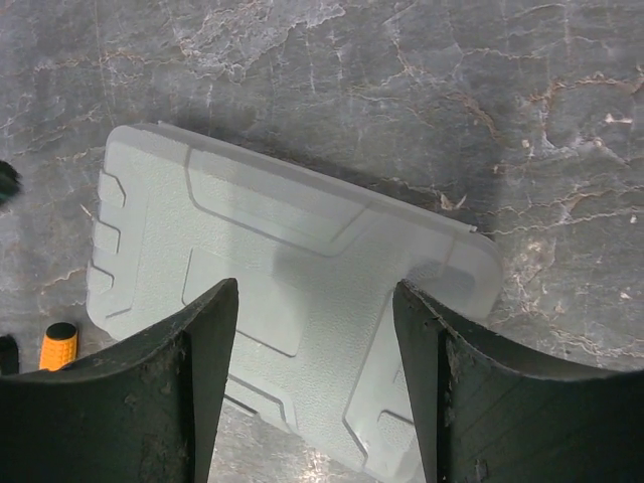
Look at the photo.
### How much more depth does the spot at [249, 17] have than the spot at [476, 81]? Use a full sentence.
Depth-wise, the spot at [249, 17] exceeds the spot at [476, 81] by 31 mm.

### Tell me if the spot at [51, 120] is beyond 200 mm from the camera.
Yes

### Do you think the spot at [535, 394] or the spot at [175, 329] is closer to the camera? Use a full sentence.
Of the spot at [535, 394] and the spot at [175, 329], the lower depth value goes to the spot at [535, 394].

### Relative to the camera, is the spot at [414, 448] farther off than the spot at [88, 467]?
Yes

